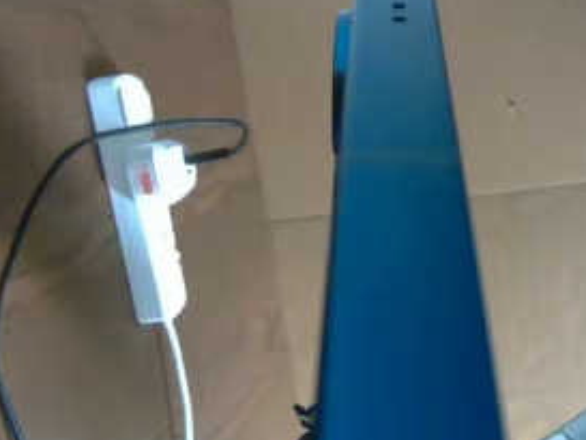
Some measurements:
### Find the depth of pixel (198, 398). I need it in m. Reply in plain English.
Relative to the camera, pixel (198, 398) sits at a depth of 0.698m.

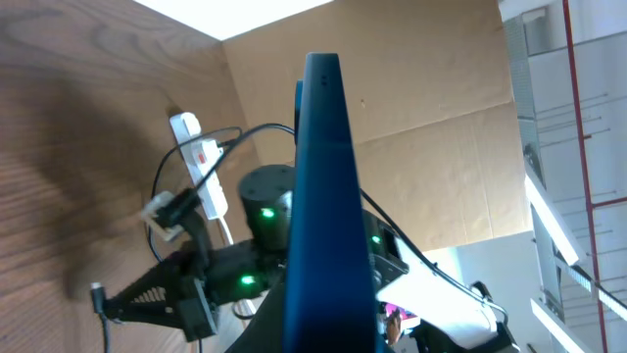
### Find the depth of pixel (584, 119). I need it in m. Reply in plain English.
Relative to the camera, pixel (584, 119) sits at a depth of 2.550m.

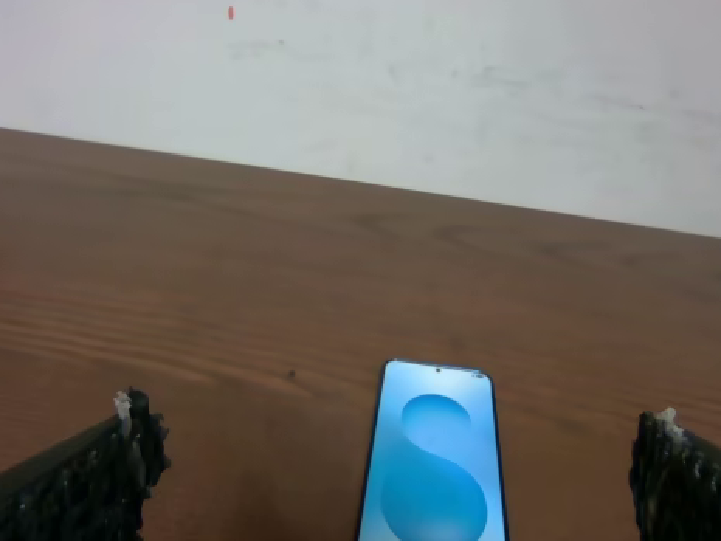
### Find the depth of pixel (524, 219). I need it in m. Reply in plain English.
Relative to the camera, pixel (524, 219) sits at a depth of 0.574m.

